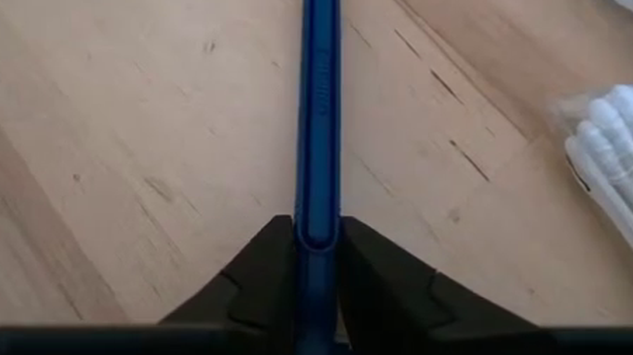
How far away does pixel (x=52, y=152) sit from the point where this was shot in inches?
4.5 in
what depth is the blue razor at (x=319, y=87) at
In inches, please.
4.2 in
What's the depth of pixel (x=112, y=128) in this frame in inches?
4.6 in
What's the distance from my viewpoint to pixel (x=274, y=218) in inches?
4.1 in
